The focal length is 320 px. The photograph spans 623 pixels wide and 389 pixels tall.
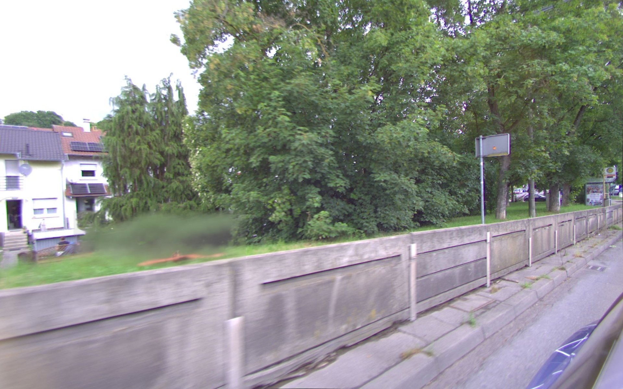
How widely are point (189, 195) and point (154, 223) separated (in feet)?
18.5

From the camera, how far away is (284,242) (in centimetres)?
867

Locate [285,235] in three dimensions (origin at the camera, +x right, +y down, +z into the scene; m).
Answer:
(-0.62, 1.23, 9.20)

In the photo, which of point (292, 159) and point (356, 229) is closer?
point (292, 159)

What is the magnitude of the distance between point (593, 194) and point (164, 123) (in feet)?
122

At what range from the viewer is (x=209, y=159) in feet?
29.6

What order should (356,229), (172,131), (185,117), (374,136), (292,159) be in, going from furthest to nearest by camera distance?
(172,131) → (185,117) → (356,229) → (374,136) → (292,159)

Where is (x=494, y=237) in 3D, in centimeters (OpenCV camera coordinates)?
(290, 70, 500)

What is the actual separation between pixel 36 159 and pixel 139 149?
42.9 ft

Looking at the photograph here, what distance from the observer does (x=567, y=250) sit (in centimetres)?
798

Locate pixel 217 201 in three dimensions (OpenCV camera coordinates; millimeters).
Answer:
(-2737, 313, 9869)

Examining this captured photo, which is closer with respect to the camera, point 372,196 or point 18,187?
point 372,196

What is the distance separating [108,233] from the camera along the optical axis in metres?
13.1

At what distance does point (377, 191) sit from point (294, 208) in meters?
2.50

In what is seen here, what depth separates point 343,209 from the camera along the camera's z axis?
8.69 m

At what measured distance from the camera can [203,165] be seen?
1112 cm

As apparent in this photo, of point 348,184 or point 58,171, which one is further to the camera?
point 58,171

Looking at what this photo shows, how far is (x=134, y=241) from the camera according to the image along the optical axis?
1332 cm

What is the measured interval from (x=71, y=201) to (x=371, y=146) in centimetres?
2658

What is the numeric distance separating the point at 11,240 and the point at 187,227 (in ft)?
55.4

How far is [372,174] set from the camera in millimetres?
7902

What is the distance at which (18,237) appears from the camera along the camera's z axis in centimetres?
2288

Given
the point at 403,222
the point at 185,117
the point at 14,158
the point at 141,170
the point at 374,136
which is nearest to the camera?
the point at 374,136
